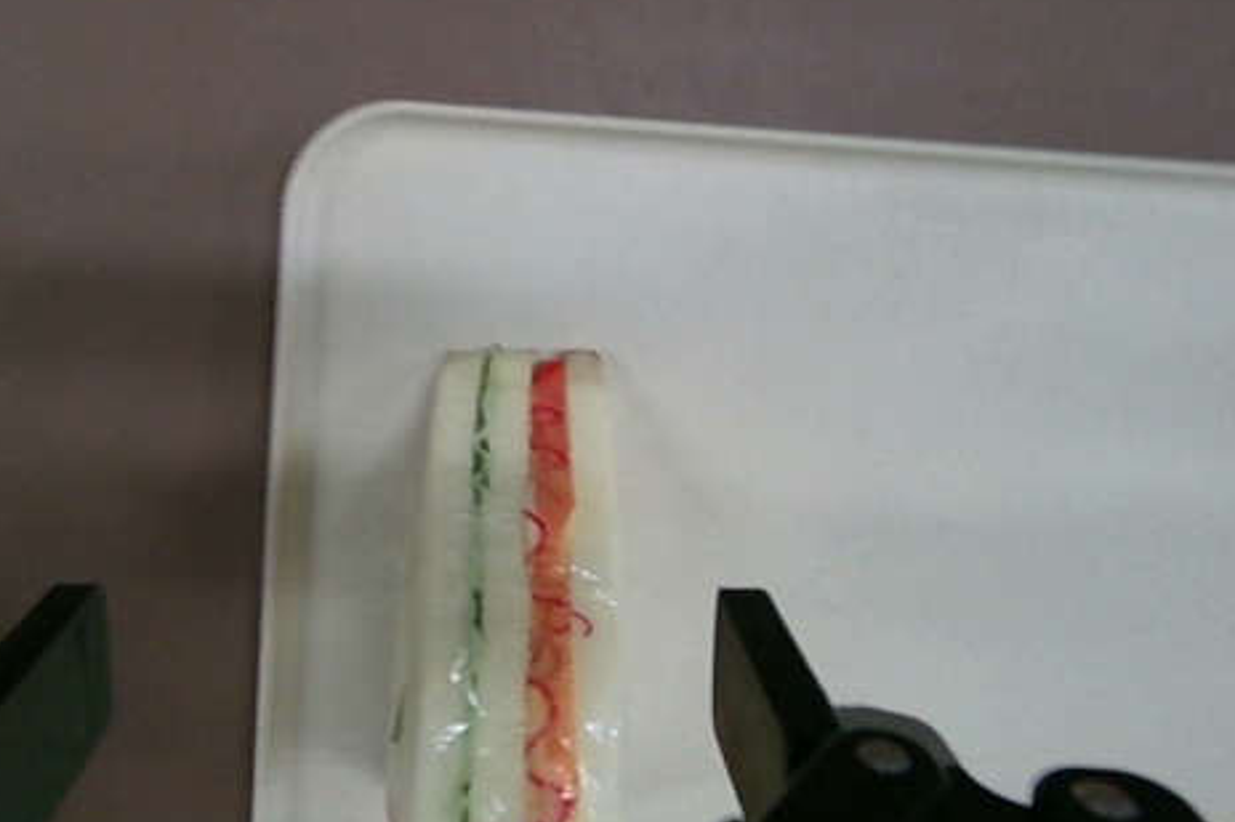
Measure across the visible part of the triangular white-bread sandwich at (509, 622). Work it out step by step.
True size ≈ 4.8 cm
Edges: (411, 622), (618, 622)
Size in pixels = 618 - 411 = 207 px
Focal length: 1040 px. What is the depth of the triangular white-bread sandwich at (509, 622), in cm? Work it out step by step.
Depth = focal length · true size / size in pixels = 1040 · 4.8 / 207 = 24.1 cm
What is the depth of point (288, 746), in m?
0.33
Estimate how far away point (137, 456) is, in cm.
32.3
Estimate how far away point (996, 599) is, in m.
0.33
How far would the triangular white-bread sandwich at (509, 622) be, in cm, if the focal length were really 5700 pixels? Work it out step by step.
Depth = focal length · true size / size in pixels = 5700 · 4.8 / 207 = 132.2 cm
